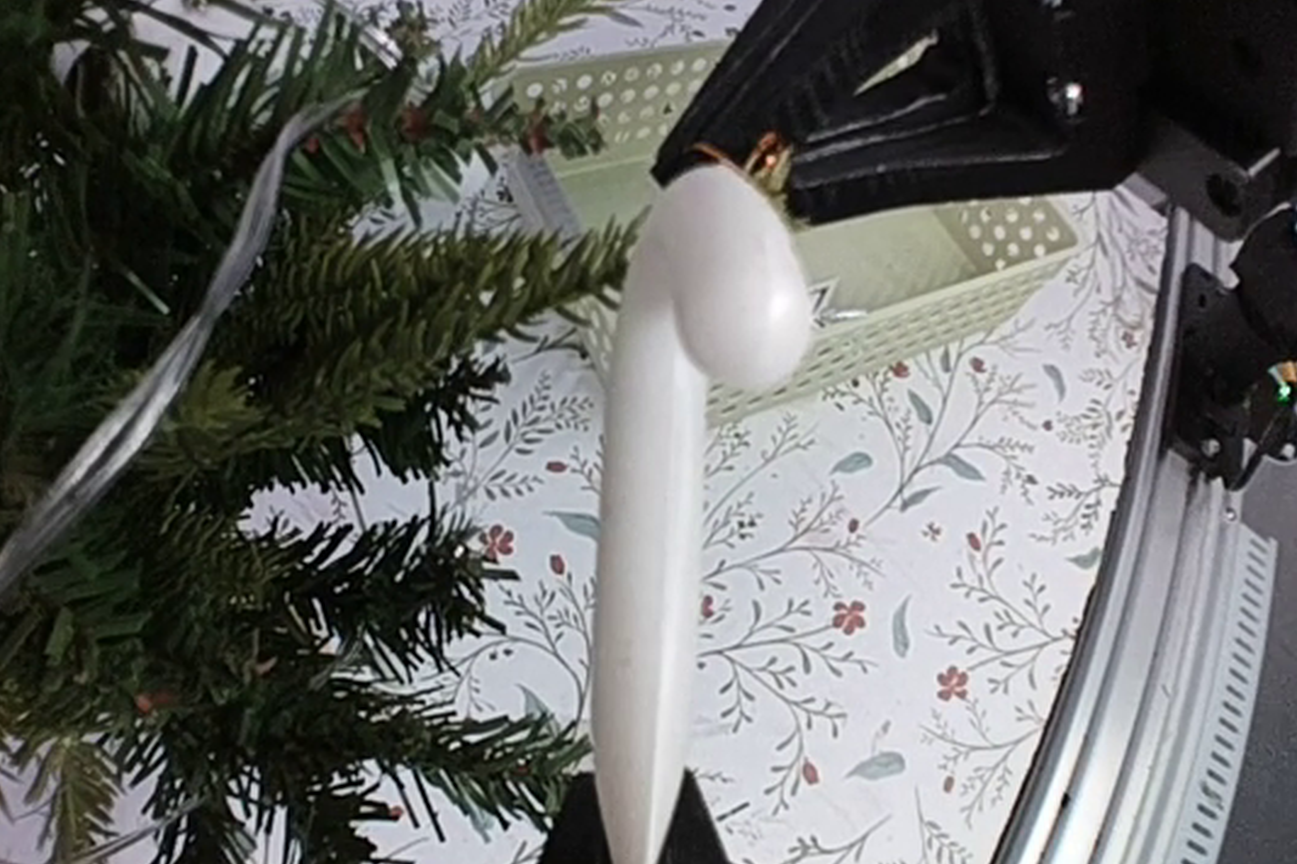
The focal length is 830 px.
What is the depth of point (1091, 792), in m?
0.336
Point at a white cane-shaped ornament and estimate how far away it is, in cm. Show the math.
Position in the image: (714, 307)
Edge pixels: (598, 789), (749, 184)
Size in pixels = sqrt((749 - 598)^2 + (789 - 184)^2) = 624 px
Real size: about 6.1 cm
Distance = focal length * real size / size in pixels = 830 * 6.1 / 624 = 8.1 cm
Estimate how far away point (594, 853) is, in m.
0.071
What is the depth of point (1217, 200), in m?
0.110
